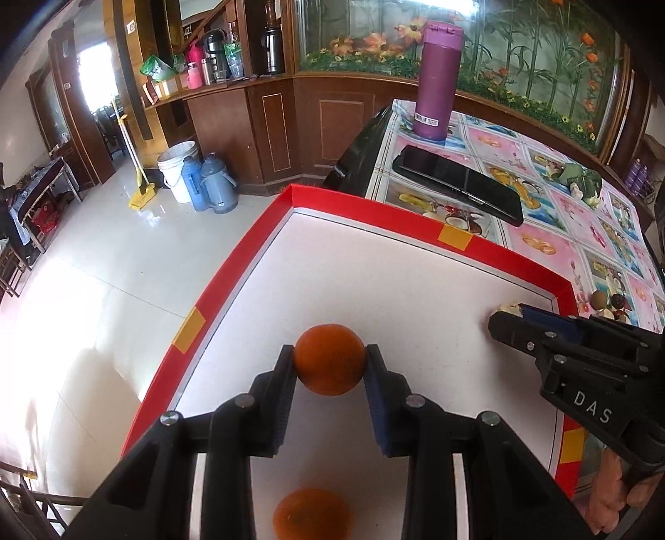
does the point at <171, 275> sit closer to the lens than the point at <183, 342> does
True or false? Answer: False
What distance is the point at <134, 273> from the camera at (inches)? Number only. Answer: 47.0
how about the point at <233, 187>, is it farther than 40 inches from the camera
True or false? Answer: True
